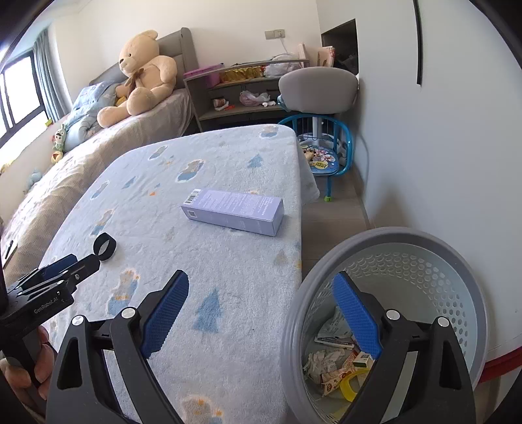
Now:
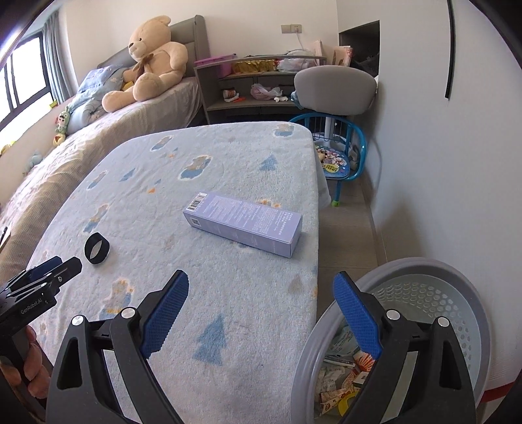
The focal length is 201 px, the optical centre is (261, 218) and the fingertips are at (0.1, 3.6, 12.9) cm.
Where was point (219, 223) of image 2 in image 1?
[211, 211]
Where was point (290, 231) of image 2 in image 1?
[271, 211]
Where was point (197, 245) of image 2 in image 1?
[194, 233]
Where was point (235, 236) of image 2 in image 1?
[226, 222]
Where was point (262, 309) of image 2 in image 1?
[252, 280]
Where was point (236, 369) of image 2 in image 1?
[230, 335]
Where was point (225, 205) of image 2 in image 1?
[216, 196]
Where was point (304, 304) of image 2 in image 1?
[288, 273]
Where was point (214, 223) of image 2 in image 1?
[208, 212]
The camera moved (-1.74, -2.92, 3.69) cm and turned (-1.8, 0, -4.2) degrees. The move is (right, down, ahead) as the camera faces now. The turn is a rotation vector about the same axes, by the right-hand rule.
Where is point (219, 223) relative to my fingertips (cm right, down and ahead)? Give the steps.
Match in image 1: (211, 211)
Lens distortion: small
Corrected for the turn = (211, 211) rotated by (1.8, 0, 4.2) degrees = (212, 201)
Shift in y = 201 − 223 = -22 px
Pixels from centre = 201 − 218 = -17 px
Depth = (focal length × move down − pixels from centre × move ahead) / shift = (201 × (-2.92) − (-17) × 3.69) / (-22) = (-586.92 − (-62.73)) / (-22) = -524.19 / (-22) = 23.8 cm
Right of the camera = (x − centre x) × depth / focal length = (219 − 261) × 23.8 / 201 = -5.0 cm
Down from the camera = (y − centre y) × depth / focal length = (223 − 218) × 23.8 / 201 = 0.6 cm
Offset = (right, down, depth) − fingertips = (-5.0, 0.6, 23.8) − (0.1, 3.6, 12.9) = (-5.1, -3.0, 10.9) cm
If I closed now, would that point be between the fingertips? no
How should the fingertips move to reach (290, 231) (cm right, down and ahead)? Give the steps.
Match in image 1: (271, 211)
Lens distortion: small
Corrected for the turn = (271, 211) rotated by (1.8, 0, 4.2) degrees = (272, 205)
Shift in y = 205 − 231 = -26 px
Pixels from centre = 205 − 218 = -13 px
Depth = (focal length × move down − pixels from centre × move ahead) / shift = (201 × (-2.92) − (-13) × 3.69) / (-26) = (-586.92 − (-47.97)) / (-26) = -538.95 / (-26) = 20.7 cm
Right of the camera = (x − centre x) × depth / focal length = (290 − 261) × 20.7 / 201 = 3.0 cm
Down from the camera = (y − centre y) × depth / focal length = (231 − 218) × 20.7 / 201 = 1.3 cm
Offset = (right, down, depth) − fingertips = (3.0, 1.3, 20.7) − (0.1, 3.6, 12.9) = (2.9, -2.3, 7.8) cm
If I closed now, would that point be between the fingertips? no
